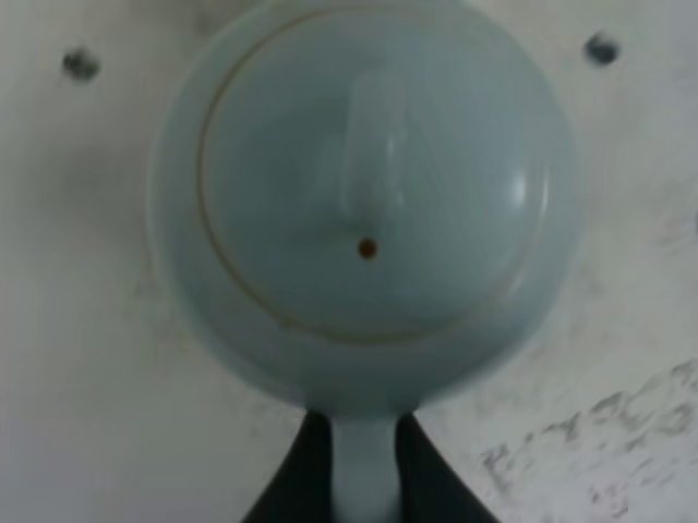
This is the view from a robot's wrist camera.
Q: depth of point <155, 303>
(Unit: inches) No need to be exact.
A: 8
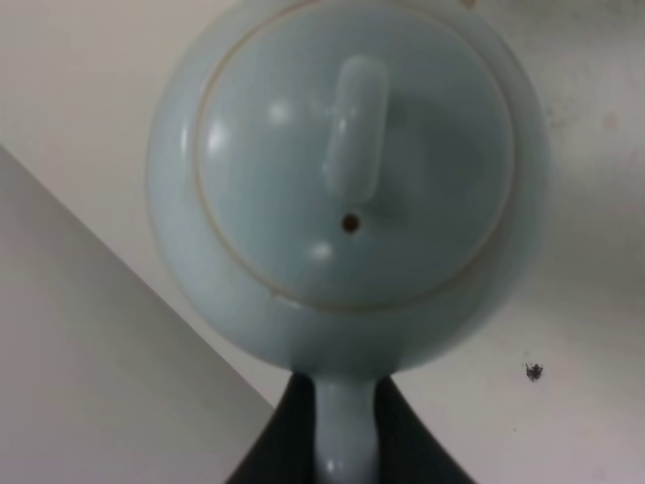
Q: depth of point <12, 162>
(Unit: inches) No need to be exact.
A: 17
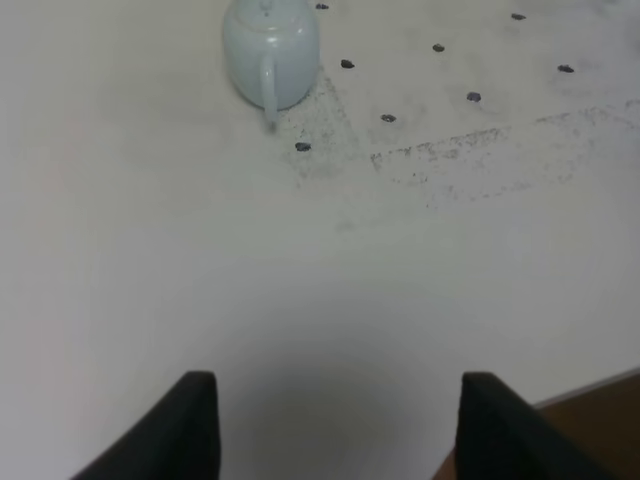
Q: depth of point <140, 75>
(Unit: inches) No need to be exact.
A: 19
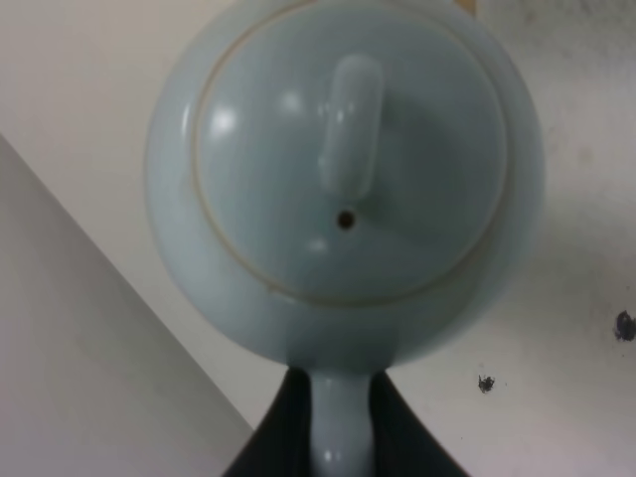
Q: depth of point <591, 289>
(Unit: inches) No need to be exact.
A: 8
